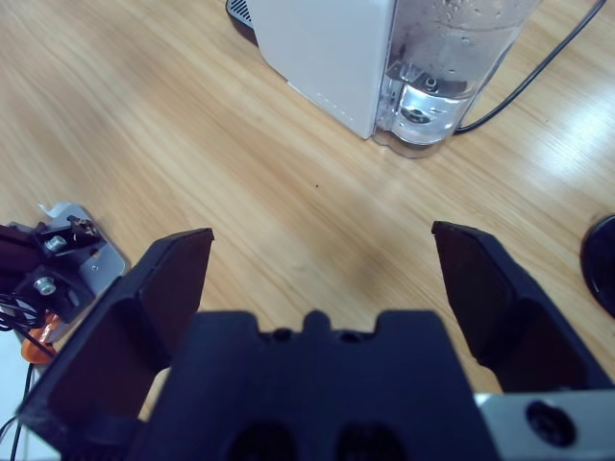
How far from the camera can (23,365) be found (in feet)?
0.91

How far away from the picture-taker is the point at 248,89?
0.35 m

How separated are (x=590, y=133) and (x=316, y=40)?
304 millimetres

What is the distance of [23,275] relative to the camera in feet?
0.81

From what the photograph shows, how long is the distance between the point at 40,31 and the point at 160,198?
0.39 m

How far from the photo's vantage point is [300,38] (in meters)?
0.27

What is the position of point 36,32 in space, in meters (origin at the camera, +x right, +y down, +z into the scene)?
(-0.431, -0.329, 0.412)

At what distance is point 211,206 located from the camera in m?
0.31

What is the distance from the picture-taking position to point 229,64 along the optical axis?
0.36 metres

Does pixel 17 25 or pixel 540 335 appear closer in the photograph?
pixel 540 335

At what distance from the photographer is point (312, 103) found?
0.33 metres

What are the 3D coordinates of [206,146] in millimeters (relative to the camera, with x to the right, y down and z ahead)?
(-126, -113, 329)

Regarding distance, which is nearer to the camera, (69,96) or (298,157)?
(298,157)

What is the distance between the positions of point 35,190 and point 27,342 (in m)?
0.18

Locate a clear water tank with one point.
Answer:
(452, 67)

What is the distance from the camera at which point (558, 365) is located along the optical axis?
0.06 m

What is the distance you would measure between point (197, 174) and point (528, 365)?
0.33m

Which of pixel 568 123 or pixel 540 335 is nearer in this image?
pixel 540 335
